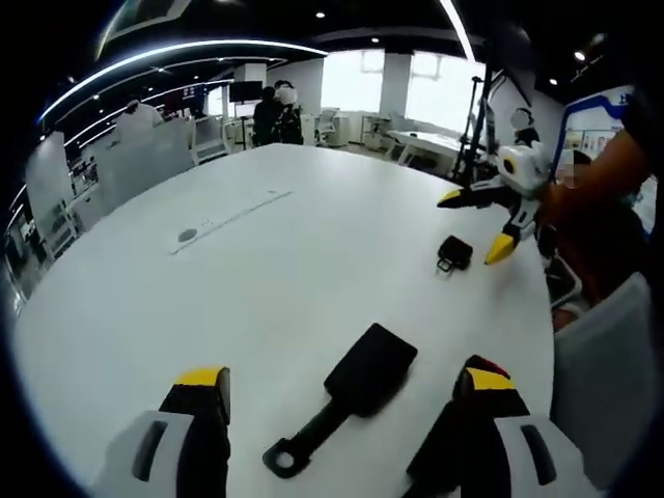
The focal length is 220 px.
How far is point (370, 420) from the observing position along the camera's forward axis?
0.503 feet

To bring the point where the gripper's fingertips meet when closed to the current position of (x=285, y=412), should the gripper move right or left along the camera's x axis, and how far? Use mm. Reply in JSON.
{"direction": "left", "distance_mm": 52}

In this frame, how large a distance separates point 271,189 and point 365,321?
406 millimetres

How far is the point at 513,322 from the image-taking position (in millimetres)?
233

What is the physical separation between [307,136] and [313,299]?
412.4 cm

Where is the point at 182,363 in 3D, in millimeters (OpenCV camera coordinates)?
(-170, 103, 169)

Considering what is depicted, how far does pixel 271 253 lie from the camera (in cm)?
31.0

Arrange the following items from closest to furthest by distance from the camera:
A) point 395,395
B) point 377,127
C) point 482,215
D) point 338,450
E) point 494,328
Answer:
point 338,450 < point 395,395 < point 494,328 < point 482,215 < point 377,127

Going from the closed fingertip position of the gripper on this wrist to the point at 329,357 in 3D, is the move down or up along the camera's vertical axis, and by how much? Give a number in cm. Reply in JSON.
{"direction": "down", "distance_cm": 3.0}

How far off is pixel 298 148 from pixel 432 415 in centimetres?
100.3

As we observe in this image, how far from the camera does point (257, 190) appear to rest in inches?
19.24

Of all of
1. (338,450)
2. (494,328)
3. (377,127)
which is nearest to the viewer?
(338,450)

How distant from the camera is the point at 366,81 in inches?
135.71

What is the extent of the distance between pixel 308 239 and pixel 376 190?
0.261 meters

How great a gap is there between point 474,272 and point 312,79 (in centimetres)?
571.0

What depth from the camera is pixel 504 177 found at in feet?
0.808

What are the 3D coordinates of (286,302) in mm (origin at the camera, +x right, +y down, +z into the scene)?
(-65, 42, 246)

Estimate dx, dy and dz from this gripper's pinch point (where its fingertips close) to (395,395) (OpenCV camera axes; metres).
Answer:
(0.045, 0.060, 0.056)

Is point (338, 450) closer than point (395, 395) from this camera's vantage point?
Yes

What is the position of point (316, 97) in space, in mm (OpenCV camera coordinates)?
(-612, -4016, 4070)

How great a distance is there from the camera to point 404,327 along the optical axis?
0.754 feet

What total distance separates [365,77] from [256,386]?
5277mm

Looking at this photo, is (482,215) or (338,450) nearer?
(338,450)

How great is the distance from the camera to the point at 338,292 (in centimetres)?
26.3

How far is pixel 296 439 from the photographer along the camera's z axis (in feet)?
0.438

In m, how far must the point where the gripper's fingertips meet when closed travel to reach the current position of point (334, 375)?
0.056

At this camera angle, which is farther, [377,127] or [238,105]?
[377,127]
